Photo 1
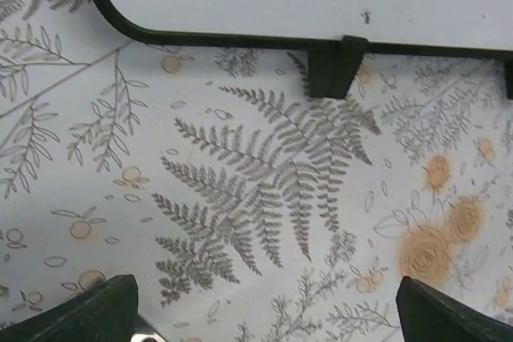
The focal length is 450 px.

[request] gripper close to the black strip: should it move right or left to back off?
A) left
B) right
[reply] B
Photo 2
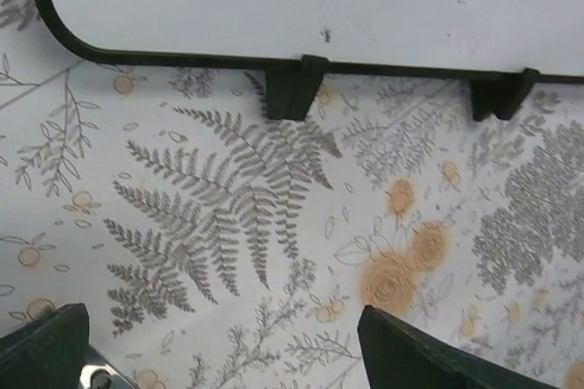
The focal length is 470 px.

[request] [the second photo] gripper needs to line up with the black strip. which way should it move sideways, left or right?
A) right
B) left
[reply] B
